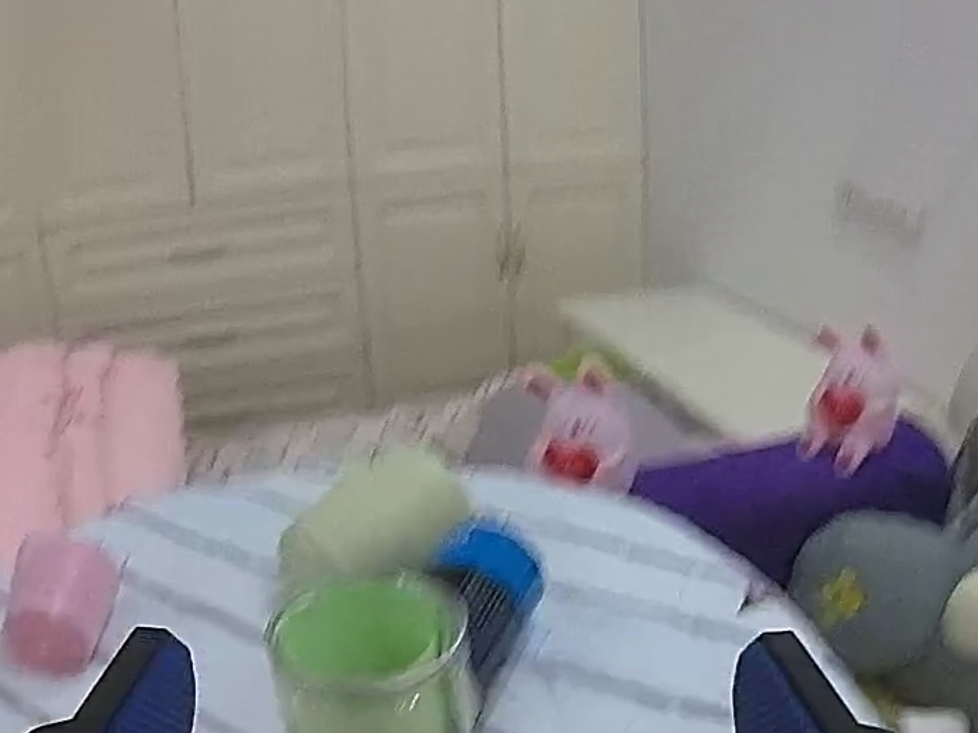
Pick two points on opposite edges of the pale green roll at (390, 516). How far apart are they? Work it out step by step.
Actual span ≈ 12.1 cm
Endpoints: (281, 571), (460, 482)
Apparent span = √((460 - 281)² + (571 - 482)²) = 200 px
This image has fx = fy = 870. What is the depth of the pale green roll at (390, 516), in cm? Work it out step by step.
Depth = focal length × actual span / apparent span = 870 × 12.1 / 200 = 52.6 cm
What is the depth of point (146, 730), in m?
0.10
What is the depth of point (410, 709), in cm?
26.5
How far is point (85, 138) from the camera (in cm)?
186.5
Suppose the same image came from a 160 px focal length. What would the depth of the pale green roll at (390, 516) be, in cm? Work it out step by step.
Depth = focal length × actual span / apparent span = 160 × 12.1 / 200 = 9.7 cm
